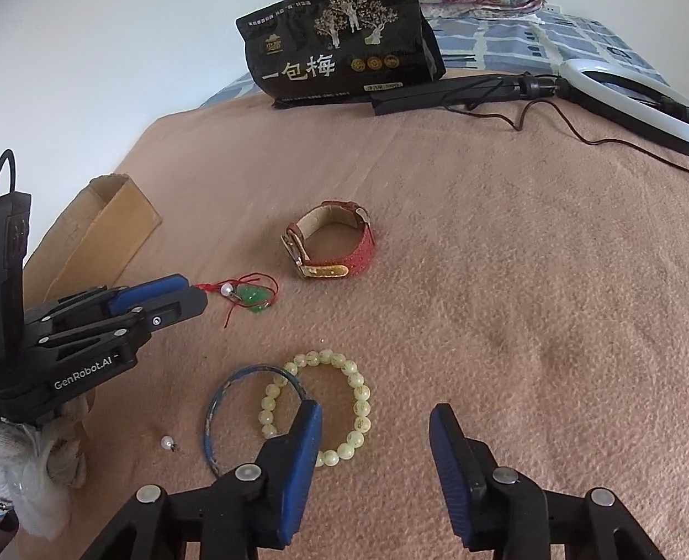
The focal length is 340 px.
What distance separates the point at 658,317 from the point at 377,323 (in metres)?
0.17

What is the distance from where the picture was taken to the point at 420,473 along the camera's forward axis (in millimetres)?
127

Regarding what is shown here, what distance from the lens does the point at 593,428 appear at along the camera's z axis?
0.371 ft

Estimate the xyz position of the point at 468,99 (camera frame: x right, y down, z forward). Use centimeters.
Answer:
(12.5, -19.6, 30.7)

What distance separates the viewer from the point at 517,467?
0.12 m

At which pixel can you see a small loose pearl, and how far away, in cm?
(168, 442), 16.5 cm

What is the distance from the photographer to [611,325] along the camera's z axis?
13.8 cm

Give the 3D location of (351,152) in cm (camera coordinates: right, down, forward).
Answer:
(0.5, -11.7, 29.7)

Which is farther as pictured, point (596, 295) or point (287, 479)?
point (596, 295)

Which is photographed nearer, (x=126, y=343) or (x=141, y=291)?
(x=126, y=343)

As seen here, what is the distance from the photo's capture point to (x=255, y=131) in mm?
399

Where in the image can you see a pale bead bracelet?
(338,406)

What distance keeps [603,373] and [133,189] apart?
1.306 ft

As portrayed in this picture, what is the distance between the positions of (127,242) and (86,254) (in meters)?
0.05

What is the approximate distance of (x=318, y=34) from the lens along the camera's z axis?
32.1cm

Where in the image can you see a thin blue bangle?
(236, 411)

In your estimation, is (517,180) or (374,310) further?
(517,180)

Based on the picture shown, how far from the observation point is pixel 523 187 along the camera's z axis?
0.714 feet

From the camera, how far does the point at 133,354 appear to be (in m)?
0.14

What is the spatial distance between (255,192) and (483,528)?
0.985ft
